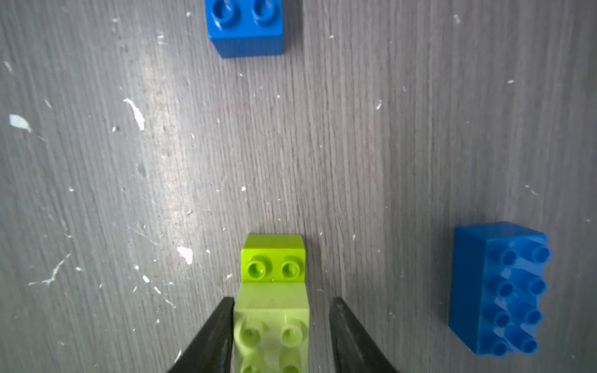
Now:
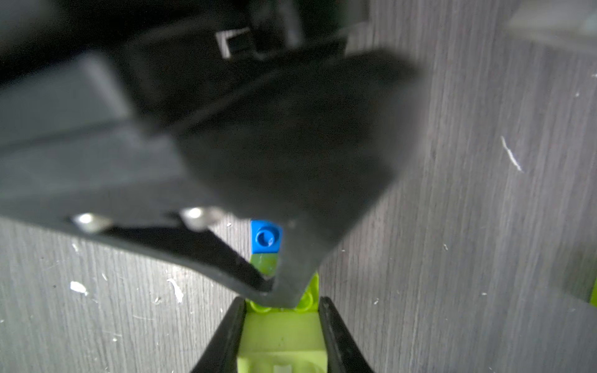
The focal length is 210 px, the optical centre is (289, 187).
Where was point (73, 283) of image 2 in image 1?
[12, 117]
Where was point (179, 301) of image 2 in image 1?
[141, 129]
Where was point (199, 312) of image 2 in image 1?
[167, 141]
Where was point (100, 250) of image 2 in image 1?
[39, 67]
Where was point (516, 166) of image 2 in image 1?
out of view
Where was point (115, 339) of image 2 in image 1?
[71, 189]
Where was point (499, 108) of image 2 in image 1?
out of view
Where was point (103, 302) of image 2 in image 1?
[51, 139]
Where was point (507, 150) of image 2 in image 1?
out of view
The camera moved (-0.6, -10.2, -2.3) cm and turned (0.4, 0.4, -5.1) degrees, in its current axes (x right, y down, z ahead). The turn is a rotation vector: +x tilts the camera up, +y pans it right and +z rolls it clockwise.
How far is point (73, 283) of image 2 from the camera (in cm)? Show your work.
In image 1: (12, 117)
Lens distortion: small, but non-square pixels can throw off triangulation
Depth ≈ 13.1 cm
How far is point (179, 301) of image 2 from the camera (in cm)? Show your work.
In image 1: (141, 129)
Lens distortion: small, but non-square pixels can throw off triangulation
Depth ≈ 13.3 cm
